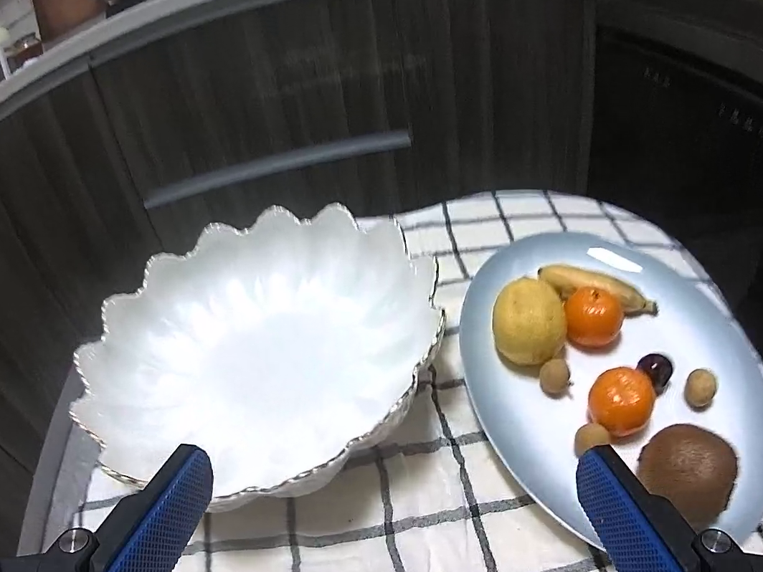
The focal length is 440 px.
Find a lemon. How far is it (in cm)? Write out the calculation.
Pixel: (528, 322)
Edge pixels: (528, 277), (528, 365)
Span in pixels = 365 - 277 = 88 px
Physical span ~ 6.2 cm
Distance = focal length * physical span / span in pixels = 440 * 6.2 / 88 = 31.0 cm
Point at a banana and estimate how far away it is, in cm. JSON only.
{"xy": [564, 277], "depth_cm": 34.7}
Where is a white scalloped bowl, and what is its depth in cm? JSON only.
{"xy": [277, 348], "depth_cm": 35.7}
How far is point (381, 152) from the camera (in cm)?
86.3
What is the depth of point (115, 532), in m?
0.068
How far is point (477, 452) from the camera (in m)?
0.277
